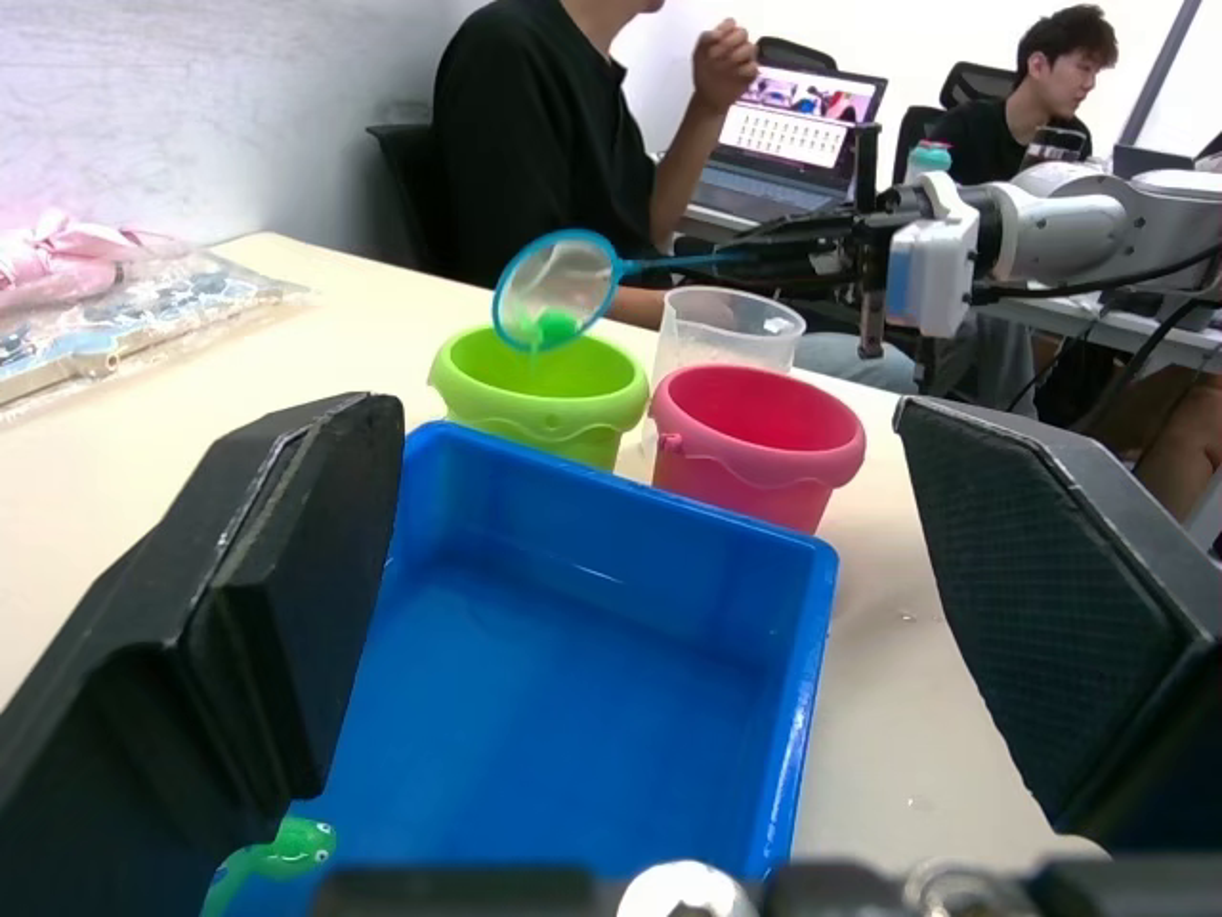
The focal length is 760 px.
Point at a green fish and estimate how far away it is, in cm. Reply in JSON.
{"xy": [302, 845], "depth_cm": 21.9}
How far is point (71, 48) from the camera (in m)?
0.600
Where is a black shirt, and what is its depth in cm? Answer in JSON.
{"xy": [541, 148], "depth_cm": 93.4}
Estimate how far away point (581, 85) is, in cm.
99.5
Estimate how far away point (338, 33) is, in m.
0.852
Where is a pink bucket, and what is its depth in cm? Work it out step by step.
Position in the image: (745, 453)
Endpoints: (652, 410), (856, 473)
Apparent span = √((856 - 652)² + (473 - 410)²) = 214 px
True span ≈ 10.4 cm
Distance = focal length · true span / apparent span = 760 · 10.4 / 214 = 36.9 cm
